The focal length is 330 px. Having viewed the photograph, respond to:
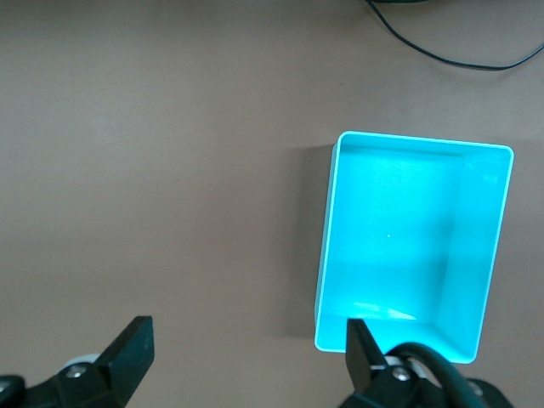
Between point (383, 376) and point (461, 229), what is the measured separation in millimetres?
509

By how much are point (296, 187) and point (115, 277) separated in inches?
13.90

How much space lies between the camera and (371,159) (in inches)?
21.30

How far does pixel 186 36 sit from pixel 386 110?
341mm

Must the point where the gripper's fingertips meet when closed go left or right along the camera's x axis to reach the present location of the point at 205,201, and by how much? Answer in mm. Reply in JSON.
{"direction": "left", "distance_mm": 105}

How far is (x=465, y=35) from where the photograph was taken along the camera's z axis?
51.2cm

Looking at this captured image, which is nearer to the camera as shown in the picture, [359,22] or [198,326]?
[359,22]

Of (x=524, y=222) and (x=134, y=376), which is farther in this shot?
(x=524, y=222)

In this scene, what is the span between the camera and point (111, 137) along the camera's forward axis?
541 mm

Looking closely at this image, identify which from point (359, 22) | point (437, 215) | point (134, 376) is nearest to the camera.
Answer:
point (134, 376)

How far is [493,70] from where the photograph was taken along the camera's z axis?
0.519 metres

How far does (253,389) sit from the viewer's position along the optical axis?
0.600 meters

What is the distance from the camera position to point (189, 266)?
56.9 centimetres

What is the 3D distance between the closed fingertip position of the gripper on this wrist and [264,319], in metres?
0.441

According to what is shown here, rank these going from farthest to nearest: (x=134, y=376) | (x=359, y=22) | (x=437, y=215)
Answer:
(x=437, y=215), (x=359, y=22), (x=134, y=376)

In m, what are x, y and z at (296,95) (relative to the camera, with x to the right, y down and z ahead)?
(0.036, -0.177, 0.528)

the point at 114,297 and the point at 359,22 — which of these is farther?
the point at 114,297

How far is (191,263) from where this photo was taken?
22.38 inches

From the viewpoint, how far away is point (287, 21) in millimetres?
513

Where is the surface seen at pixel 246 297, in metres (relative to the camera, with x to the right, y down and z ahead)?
(-0.049, 0.161, 0.576)

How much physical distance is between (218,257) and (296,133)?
248mm

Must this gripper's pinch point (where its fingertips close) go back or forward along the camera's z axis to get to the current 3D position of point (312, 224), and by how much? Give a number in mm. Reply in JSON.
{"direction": "forward", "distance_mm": 394}

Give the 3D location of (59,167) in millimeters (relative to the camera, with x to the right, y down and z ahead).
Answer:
(-362, -63, 549)

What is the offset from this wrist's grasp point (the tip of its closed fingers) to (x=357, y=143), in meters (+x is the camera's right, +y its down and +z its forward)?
(0.139, -0.156, 0.343)

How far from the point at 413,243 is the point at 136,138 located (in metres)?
0.497

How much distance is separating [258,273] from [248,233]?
73 millimetres

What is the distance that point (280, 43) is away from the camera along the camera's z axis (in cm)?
51.8
